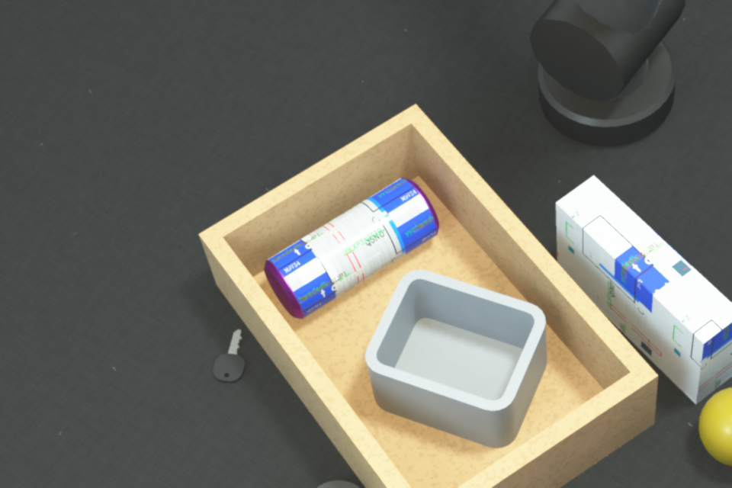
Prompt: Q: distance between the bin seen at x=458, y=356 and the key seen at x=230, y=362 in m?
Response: 0.18 meters

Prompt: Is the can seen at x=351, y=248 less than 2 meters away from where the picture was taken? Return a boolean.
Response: true

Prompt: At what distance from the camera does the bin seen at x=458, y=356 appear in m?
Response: 1.27 meters

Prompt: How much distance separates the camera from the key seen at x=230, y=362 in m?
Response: 1.29 meters

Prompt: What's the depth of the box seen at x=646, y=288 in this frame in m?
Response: 1.18 meters

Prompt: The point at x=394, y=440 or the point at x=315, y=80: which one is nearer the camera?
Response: the point at x=394, y=440

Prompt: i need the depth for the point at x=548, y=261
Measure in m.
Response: 1.22 meters

